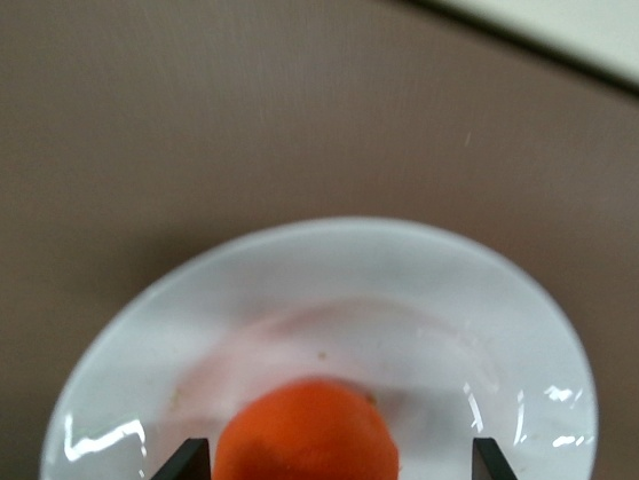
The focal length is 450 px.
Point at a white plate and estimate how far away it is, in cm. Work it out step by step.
Location: (405, 309)
Edges: (75, 368), (595, 395)
Size in the image = sqrt((595 - 75)**2 + (395 - 368)**2) = 521 px
Real size ~ 23.2 cm
Distance from the camera = focal length * real size / size in the image = 450 * 23.2 / 521 = 20.0 cm
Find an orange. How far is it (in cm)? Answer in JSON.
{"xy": [306, 464], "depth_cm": 15.5}
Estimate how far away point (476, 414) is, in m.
0.222
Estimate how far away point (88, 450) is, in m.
0.170
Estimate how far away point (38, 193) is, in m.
0.163
